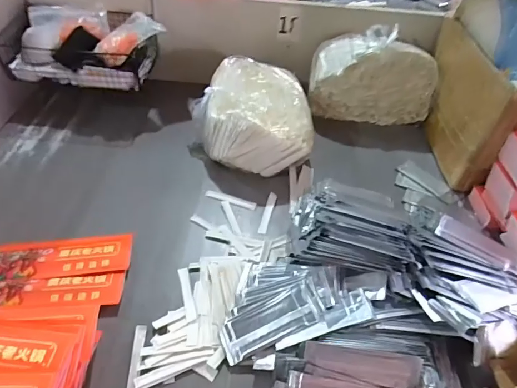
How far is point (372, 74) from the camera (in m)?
0.792
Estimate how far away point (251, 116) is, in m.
0.693
